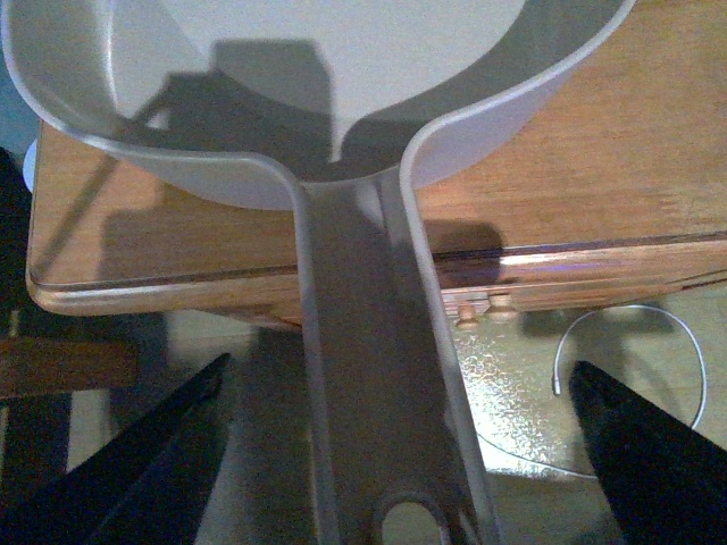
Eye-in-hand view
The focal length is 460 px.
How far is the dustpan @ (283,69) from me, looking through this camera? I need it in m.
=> The dustpan @ (283,69) sits about 0.193 m away.
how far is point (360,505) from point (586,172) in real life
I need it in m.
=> 0.157 m
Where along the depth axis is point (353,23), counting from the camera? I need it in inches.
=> About 7.6 in.
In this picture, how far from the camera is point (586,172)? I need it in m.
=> 0.181 m, roughly.
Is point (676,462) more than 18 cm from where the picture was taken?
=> no
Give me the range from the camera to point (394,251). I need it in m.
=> Its depth is about 0.107 m.
